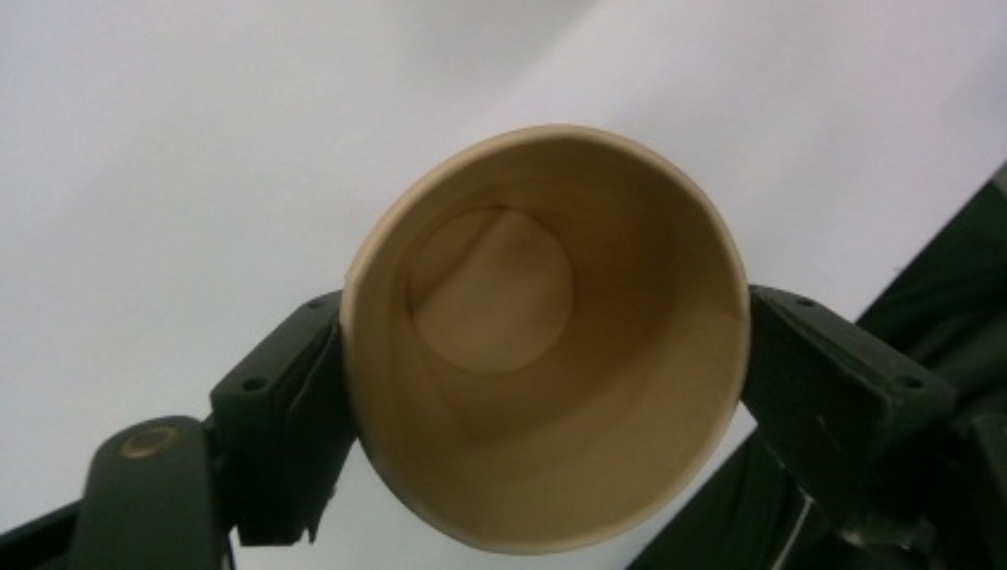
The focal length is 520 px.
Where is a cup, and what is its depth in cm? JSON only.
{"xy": [547, 345], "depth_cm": 16.3}
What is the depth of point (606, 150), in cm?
7.8
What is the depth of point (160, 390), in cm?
22.0
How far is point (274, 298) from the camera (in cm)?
22.5
